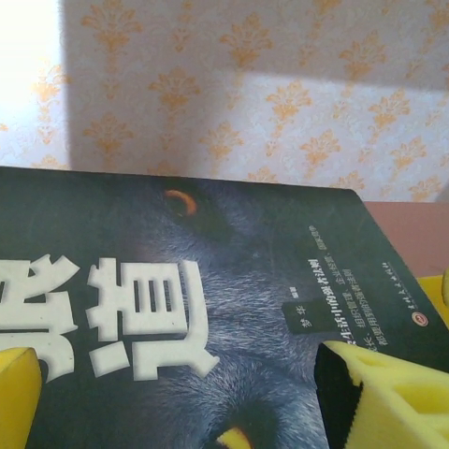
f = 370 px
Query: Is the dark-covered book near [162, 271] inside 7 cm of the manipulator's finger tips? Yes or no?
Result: yes
